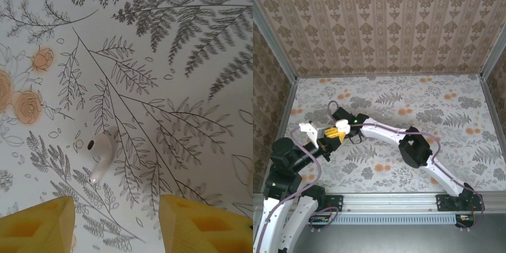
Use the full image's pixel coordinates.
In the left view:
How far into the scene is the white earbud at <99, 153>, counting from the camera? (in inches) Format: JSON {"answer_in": 5.3}
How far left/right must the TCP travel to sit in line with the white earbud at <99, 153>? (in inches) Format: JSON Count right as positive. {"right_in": -0.4}
